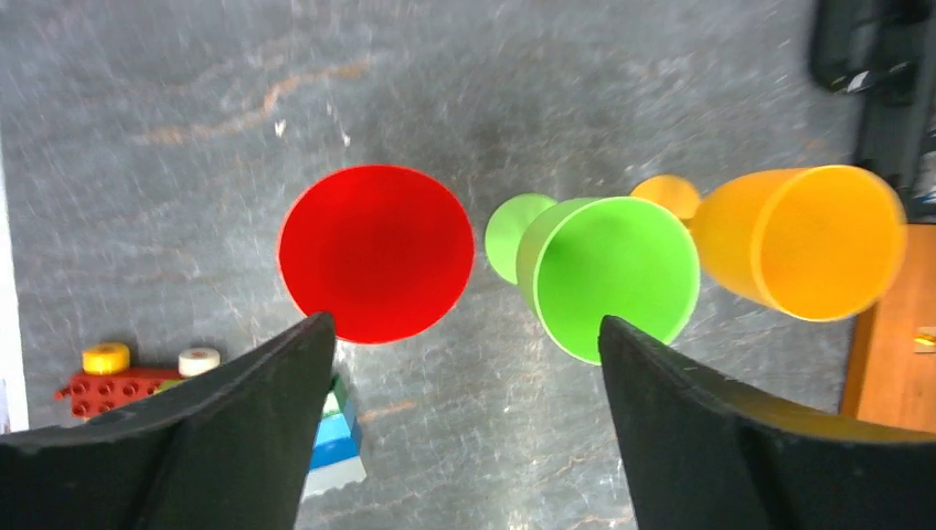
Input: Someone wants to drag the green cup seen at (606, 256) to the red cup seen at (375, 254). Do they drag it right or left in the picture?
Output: left
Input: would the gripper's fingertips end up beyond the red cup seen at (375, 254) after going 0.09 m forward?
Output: Yes.
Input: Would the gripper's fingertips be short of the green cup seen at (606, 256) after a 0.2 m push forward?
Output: No.
